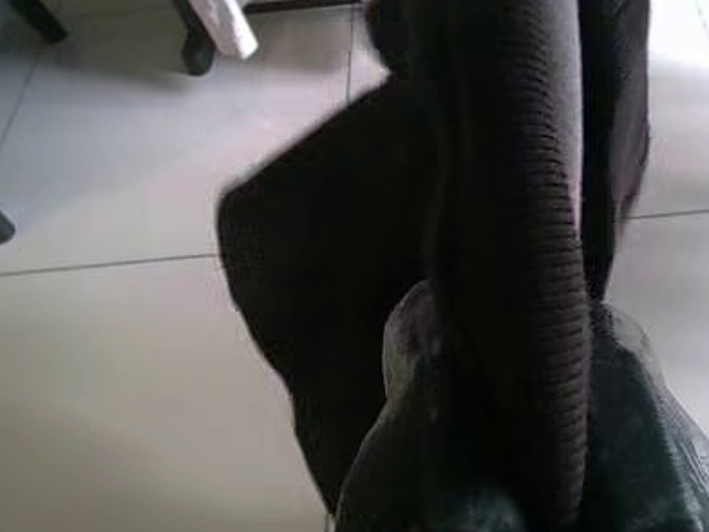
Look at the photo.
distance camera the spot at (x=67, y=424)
I'd say 88.6 cm.
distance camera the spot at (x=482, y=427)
I'd say 6.0 cm.
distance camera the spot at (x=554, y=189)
I'd say 5.7 cm.
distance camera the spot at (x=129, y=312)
I'd say 95.2 cm.
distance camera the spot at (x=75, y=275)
I'd say 100.7 cm.
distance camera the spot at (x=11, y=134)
I'd say 120.7 cm.
